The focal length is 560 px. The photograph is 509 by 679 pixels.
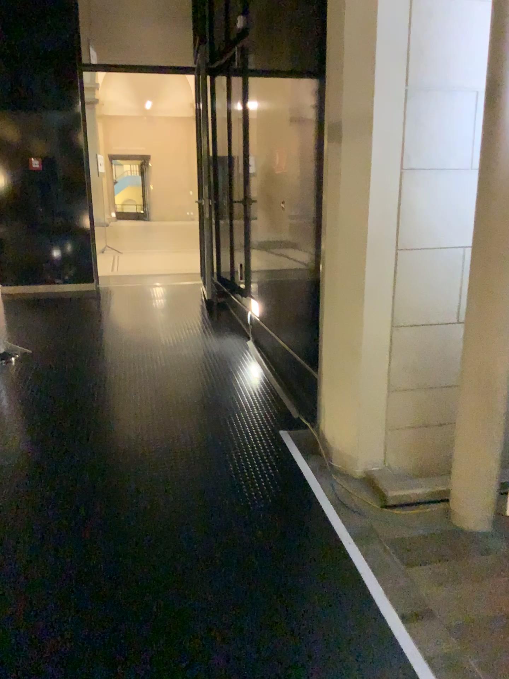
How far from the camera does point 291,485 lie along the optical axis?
2.81m

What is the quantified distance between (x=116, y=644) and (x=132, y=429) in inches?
62.6

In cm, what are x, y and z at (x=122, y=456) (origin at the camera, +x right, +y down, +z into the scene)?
(-71, 67, 306)

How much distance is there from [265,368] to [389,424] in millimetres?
1454

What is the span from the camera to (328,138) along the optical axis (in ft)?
9.30

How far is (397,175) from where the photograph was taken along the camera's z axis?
2.78 meters

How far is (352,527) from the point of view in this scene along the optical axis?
2.64 metres

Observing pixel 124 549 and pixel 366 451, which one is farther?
pixel 366 451

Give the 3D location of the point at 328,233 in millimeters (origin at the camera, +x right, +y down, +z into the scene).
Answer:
(393, -514, 2936)

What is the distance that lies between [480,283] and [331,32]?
1425 millimetres

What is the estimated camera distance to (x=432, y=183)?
2830 mm

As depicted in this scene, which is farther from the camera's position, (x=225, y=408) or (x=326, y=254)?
(x=225, y=408)

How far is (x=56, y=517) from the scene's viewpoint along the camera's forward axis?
257 centimetres

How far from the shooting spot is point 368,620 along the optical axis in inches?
78.7

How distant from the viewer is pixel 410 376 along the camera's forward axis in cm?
307

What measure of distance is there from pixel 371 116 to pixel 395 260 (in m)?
0.71

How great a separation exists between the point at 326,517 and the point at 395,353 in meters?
0.98

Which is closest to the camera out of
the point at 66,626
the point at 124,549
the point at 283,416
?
the point at 66,626

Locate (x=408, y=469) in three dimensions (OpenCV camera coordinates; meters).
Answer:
(0.87, 0.77, 3.17)

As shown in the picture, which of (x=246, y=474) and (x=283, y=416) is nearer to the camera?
(x=246, y=474)

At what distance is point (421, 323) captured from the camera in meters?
3.00

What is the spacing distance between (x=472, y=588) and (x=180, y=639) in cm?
118

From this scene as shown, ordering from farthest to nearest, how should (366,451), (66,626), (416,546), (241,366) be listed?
(241,366), (366,451), (416,546), (66,626)
